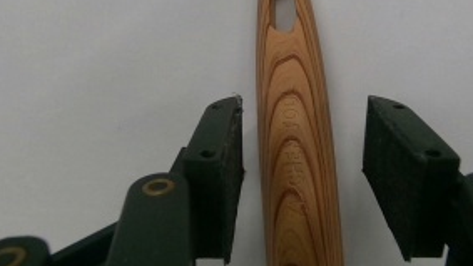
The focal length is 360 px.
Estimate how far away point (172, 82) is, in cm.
13.0
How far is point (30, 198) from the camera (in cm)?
12.5
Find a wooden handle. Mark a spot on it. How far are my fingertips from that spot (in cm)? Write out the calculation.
Where the fingertips would meet: at (298, 129), depth ≈ 11.4 cm
Wooden handle: at (300, 196), depth ≈ 10.3 cm
Forward = object depth - fingertip depth = 10.3 - 11.4 = -1.1 cm
Right of the fingertips ≈ 0.0 cm
Down from the fingertips ≈ 1.8 cm
Total distance = √(forward² + right² + down²) = √((-1.1)² + 0.0² + 1.8²) = 2.1 cm
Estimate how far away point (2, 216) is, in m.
0.125
